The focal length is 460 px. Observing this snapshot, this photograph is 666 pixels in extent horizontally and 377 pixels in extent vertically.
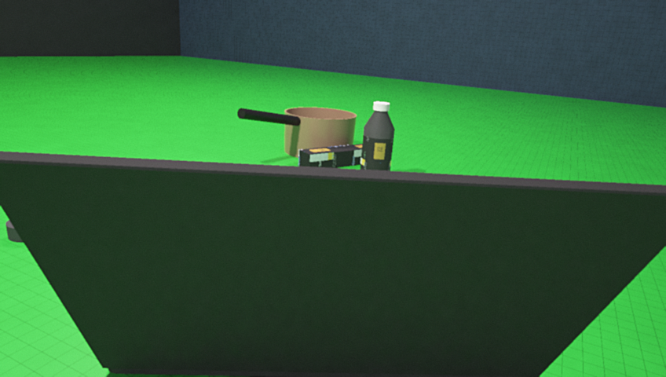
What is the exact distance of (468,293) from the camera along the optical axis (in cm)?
29.3

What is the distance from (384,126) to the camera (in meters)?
0.857

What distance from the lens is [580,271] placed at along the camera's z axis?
0.277 m

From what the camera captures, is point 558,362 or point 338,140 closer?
point 558,362

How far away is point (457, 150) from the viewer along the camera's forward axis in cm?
124.0

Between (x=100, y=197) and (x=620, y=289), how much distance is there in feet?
1.018

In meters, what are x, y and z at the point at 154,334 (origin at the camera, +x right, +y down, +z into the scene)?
(-0.126, 0.103, 0.325)

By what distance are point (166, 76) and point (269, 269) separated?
2.503 m

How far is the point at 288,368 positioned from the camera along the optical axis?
1.208 ft

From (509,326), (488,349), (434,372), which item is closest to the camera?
(509,326)

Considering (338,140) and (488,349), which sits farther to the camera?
(338,140)

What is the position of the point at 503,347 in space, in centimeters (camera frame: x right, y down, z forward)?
(12.9, 12.0, 34.8)

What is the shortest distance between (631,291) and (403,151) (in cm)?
69.3

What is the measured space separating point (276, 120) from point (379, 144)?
9.19 inches

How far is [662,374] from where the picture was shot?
0.413 metres

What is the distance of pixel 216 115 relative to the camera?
4.877ft

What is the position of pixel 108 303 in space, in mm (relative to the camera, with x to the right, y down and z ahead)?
(-144, 74, 295)

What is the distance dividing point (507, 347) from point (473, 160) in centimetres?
84.5

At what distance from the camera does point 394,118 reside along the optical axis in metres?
1.689

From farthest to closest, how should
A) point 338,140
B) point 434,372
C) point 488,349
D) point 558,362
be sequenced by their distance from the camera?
point 338,140 → point 558,362 → point 434,372 → point 488,349

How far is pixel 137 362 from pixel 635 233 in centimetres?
35.1

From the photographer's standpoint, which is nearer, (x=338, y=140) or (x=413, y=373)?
(x=413, y=373)

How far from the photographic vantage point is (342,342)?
338 mm
